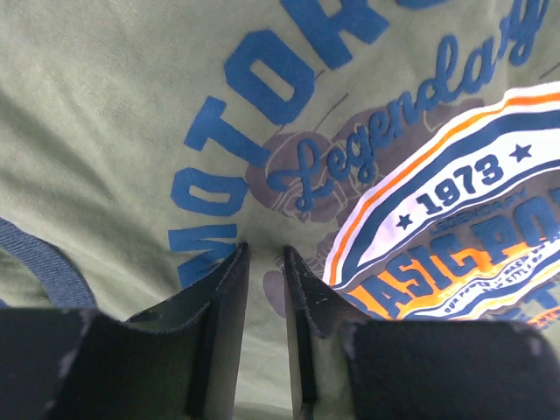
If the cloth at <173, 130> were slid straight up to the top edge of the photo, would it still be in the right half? No.
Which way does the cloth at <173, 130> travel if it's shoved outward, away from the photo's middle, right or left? Left.
